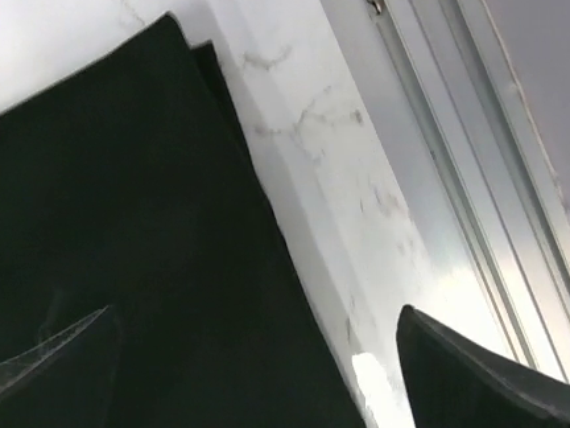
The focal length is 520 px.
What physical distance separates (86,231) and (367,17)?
0.472 feet

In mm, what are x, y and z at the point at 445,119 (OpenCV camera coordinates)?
(64, -38, 213)

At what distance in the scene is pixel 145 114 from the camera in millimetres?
209

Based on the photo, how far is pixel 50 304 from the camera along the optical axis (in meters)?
0.212

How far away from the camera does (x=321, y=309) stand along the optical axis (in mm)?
211

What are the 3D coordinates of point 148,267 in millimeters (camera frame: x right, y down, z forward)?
(-56, 22, 210)

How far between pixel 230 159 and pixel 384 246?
7.1 cm

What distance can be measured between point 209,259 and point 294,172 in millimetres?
50

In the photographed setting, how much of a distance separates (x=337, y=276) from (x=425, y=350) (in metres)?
0.085

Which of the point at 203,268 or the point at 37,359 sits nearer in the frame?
the point at 37,359

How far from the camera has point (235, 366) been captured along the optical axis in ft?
0.686

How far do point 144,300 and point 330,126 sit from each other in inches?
4.10

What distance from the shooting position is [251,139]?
212mm

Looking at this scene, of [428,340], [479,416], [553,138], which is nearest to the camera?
[479,416]

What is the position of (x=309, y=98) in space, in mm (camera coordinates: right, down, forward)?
(10, -46, 211)

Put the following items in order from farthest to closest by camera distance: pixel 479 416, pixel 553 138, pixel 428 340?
pixel 553 138
pixel 428 340
pixel 479 416

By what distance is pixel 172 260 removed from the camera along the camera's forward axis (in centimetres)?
21.0

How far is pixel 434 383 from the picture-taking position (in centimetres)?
12.0

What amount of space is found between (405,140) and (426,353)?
10.9 centimetres

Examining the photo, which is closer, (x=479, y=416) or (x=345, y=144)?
(x=479, y=416)

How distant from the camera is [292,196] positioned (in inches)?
8.34

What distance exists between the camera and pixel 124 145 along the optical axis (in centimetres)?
21.0
